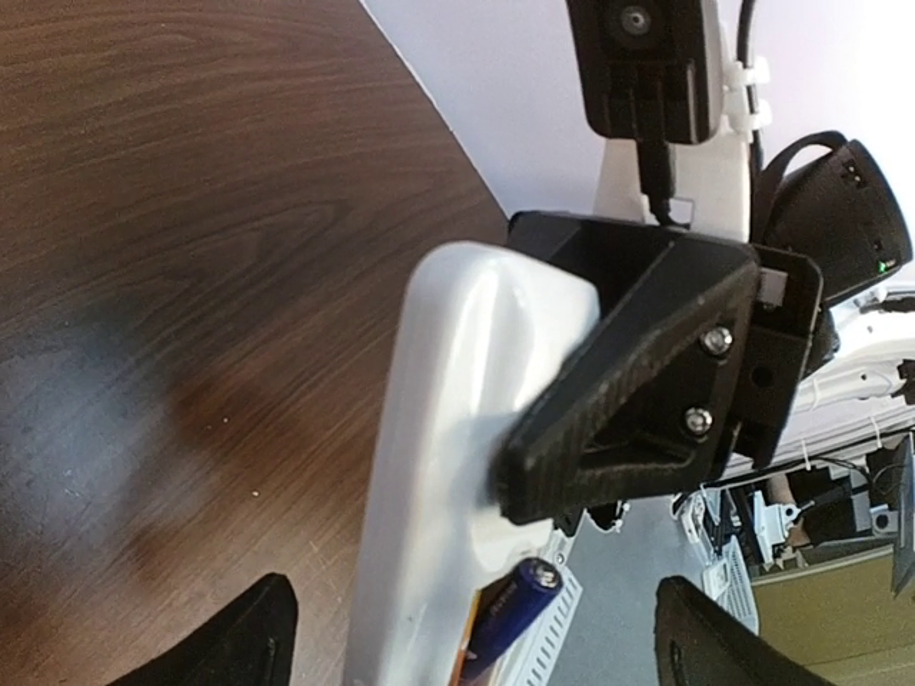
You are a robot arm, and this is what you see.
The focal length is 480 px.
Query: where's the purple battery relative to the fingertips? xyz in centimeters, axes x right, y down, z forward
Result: [0.7, -0.3, -0.6]
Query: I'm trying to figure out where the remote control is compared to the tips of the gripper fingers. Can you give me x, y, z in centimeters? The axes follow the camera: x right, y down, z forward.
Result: [-0.5, -4.3, -2.4]
